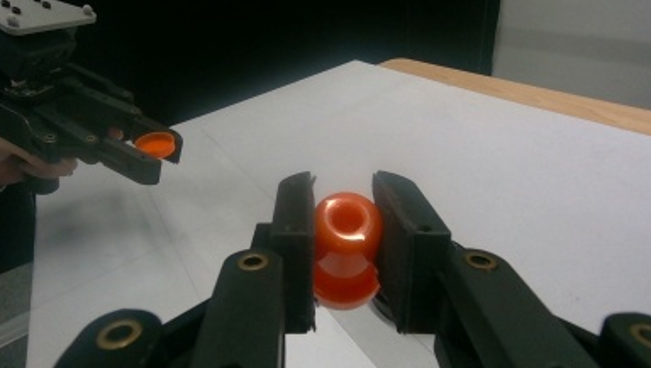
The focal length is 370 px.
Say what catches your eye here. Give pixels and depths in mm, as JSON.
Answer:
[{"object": "stamp", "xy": [344, 248], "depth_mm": 80}]

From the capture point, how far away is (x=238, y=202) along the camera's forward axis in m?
0.336

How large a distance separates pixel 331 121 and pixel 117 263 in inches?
10.84

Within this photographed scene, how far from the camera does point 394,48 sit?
111.5 centimetres

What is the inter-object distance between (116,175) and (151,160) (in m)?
0.206

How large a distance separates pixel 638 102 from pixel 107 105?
1708 mm

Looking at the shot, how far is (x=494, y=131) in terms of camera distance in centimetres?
37.9

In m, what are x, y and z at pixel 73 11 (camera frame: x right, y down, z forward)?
(-0.167, -0.115, 0.236)

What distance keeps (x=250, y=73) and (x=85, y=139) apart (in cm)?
62.5

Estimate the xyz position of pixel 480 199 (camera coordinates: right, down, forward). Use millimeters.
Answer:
(123, 12, 297)

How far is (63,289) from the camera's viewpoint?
0.271 metres

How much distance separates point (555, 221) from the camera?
266 millimetres

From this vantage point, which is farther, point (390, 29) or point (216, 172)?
point (390, 29)

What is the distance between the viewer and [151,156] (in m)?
0.243

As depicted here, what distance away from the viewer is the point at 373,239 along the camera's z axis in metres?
0.081

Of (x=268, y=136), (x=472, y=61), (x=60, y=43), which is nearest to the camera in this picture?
(x=60, y=43)

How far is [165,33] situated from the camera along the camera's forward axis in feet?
2.226

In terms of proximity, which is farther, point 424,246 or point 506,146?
point 506,146
